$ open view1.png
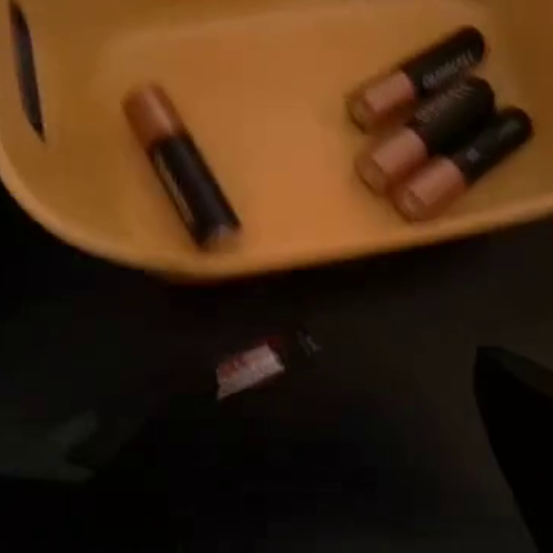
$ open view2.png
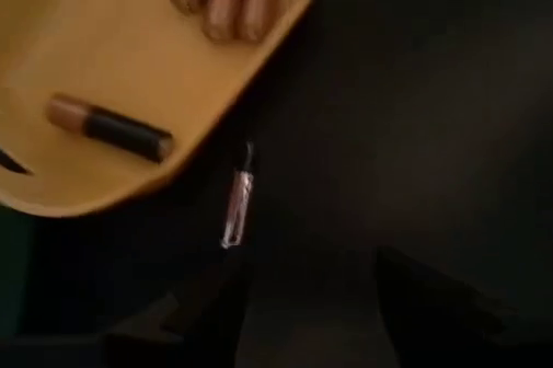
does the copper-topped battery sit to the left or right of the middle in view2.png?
Left.

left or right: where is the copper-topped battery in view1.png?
Right.

